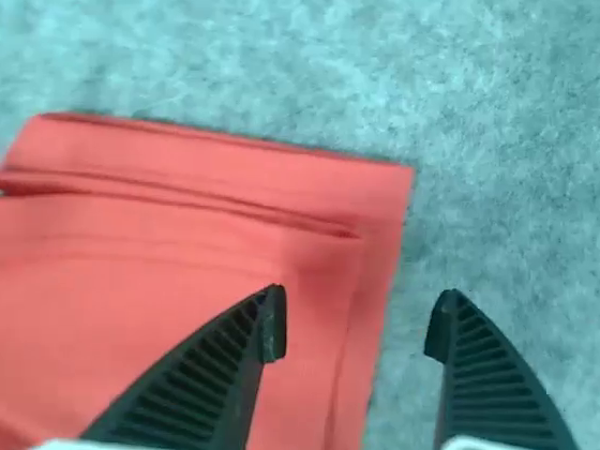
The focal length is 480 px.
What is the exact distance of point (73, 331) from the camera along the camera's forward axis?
0.137 meters

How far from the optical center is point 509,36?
0.451 feet

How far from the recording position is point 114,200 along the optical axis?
131 mm

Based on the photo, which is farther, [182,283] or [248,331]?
[182,283]

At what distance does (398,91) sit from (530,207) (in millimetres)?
56

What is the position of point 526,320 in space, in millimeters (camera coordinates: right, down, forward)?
(74, 32, 156)

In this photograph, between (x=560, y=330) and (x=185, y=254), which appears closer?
(x=185, y=254)

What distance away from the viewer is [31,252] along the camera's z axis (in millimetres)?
132

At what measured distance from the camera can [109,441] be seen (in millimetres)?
79

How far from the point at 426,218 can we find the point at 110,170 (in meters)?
0.091

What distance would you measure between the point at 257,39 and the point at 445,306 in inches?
3.43

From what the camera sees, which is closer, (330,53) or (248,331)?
(248,331)

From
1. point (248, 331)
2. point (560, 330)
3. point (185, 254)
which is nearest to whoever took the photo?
point (248, 331)

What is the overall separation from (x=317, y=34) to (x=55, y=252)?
92 mm

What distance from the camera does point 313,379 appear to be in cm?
15.5

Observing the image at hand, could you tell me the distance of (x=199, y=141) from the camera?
0.452 ft

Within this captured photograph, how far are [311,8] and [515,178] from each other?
0.079 meters

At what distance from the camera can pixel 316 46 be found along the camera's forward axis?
136mm

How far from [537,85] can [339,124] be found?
0.198 ft

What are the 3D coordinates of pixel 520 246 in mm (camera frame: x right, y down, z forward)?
(70, 7, 151)

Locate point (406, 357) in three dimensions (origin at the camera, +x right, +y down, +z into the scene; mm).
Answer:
(34, 43, 155)

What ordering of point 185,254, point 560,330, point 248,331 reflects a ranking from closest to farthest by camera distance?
point 248,331 → point 185,254 → point 560,330

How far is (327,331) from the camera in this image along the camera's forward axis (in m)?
0.152
